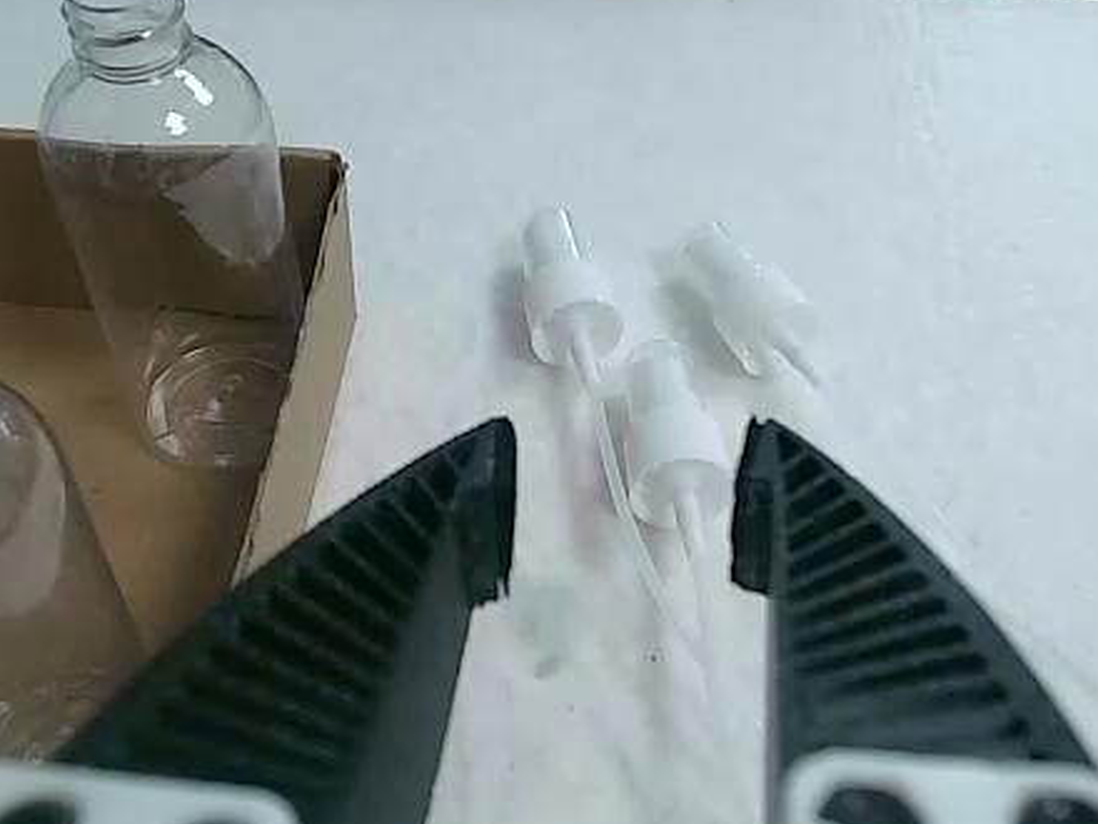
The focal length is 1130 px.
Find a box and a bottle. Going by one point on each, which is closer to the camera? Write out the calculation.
Box: pixel (185, 533), depth: about 24.9 cm
Bottle: pixel (158, 138), depth: about 19.9 cm
Depths: 19.9 < 24.9
Answer: bottle
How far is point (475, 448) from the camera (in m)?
0.135
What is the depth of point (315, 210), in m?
0.258
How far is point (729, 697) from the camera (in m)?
0.225
